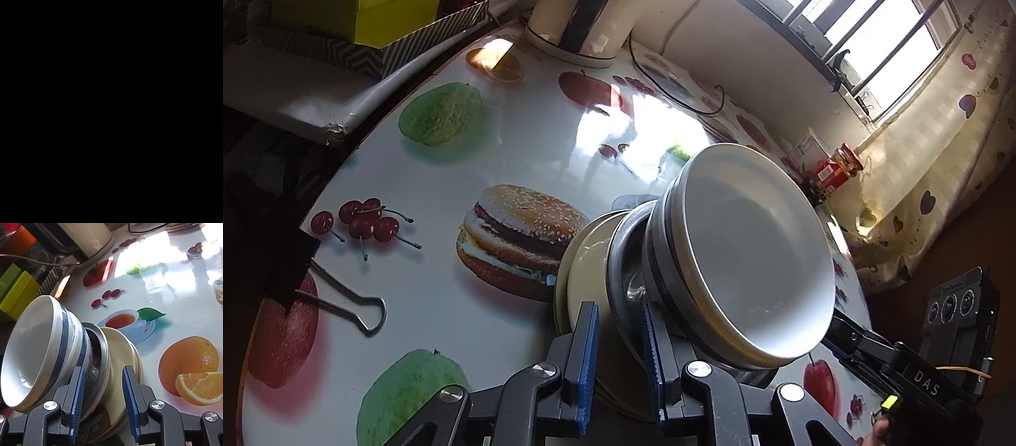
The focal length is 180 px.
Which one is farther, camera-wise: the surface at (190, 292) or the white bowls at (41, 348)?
the surface at (190, 292)

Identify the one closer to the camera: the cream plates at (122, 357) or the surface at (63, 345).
the surface at (63, 345)

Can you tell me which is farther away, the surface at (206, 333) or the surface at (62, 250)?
the surface at (62, 250)

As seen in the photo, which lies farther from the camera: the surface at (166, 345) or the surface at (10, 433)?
the surface at (166, 345)

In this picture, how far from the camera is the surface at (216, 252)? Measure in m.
around 0.207 m

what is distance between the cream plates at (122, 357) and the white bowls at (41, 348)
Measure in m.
around 0.081 m

